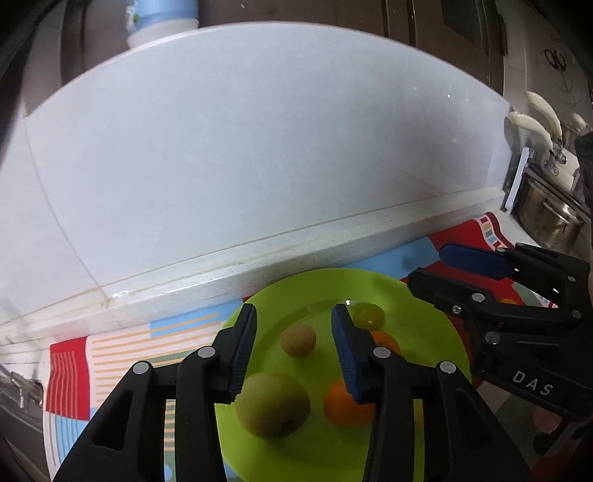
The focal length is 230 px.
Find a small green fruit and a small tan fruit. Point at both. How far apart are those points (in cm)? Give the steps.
Small green fruit: at (367, 315), depth ≈ 18.0 cm
Small tan fruit: at (298, 340), depth ≈ 16.4 cm
Difference across the image ≈ 6.1 cm
Depth difference = 18.0 - 16.4 = 1.6 cm
Total distance = √(difference across the image² + depth difference²) = √(6.1² + 1.6²) = 6.3 cm
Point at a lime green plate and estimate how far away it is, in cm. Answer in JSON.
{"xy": [318, 289], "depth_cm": 21.5}
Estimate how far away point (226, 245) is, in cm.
19.9
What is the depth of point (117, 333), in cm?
18.2
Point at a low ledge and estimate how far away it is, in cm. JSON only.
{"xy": [237, 274], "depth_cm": 20.7}
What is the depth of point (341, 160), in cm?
18.6
